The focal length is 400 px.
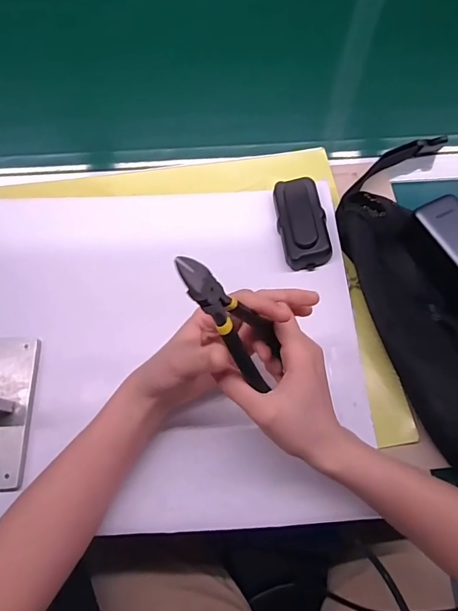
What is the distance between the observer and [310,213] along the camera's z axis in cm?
43.2

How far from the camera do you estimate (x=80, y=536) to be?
32.7cm

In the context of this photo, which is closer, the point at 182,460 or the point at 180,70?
the point at 182,460

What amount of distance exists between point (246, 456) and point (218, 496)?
0.140 ft

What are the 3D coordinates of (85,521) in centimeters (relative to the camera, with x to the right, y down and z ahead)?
(-12.0, 18.0, 33.0)

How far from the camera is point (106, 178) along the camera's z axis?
472mm

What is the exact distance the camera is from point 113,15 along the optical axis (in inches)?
29.44

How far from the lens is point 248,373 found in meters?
0.283

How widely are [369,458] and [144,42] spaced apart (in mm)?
856

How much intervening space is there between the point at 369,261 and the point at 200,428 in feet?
0.795

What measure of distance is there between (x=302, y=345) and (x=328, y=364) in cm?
10.8

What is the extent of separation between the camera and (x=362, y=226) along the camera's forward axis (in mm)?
415

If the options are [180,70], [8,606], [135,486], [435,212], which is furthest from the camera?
[180,70]

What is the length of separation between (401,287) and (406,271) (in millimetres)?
30

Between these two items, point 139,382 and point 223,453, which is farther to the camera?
point 223,453

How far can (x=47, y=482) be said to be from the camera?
1.040 feet

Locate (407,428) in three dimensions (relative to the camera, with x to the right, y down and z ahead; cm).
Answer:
(16.7, 11.5, 37.1)

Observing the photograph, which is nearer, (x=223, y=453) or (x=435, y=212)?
(x=223, y=453)

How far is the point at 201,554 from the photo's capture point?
0.584 m

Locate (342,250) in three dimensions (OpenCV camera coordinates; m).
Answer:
(0.124, -0.061, 0.433)

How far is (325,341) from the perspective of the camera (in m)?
0.402

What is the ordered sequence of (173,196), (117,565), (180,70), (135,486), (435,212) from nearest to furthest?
(135,486), (435,212), (173,196), (117,565), (180,70)

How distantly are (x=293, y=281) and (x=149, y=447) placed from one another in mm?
225
